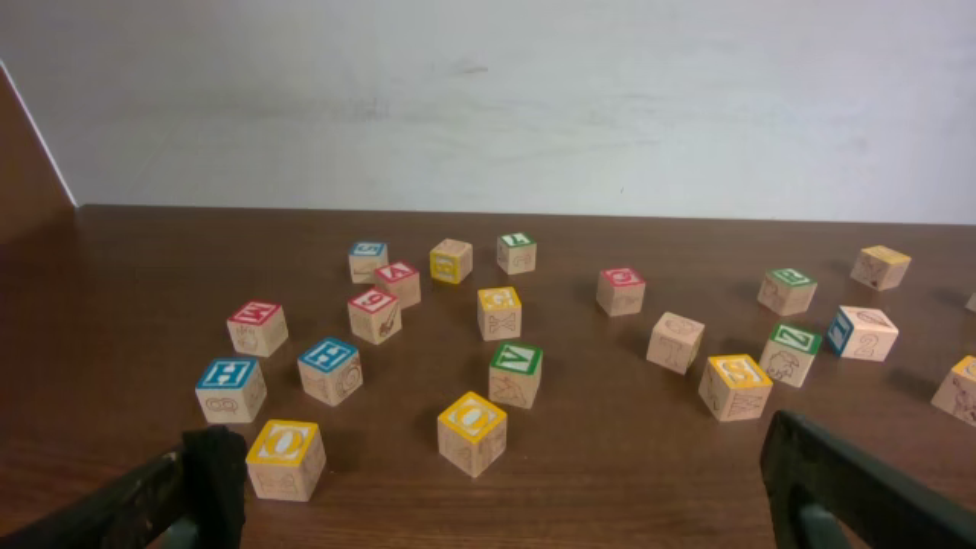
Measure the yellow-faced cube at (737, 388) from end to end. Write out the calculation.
Real size ≈ 4.5 cm
Edge pixels: (699, 388), (770, 388)
Size in the image = 770 − 699 = 71 px
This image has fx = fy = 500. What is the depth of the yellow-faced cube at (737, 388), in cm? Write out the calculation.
Distance from the camera = focal length × real size / size in the image = 500 × 4.5 / 71 = 31.7 cm
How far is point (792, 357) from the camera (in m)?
0.356
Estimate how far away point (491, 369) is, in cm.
33.5
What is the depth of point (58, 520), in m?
0.061
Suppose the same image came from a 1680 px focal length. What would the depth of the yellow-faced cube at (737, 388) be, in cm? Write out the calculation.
Distance from the camera = focal length × real size / size in the image = 1680 × 4.5 / 71 = 106.5 cm
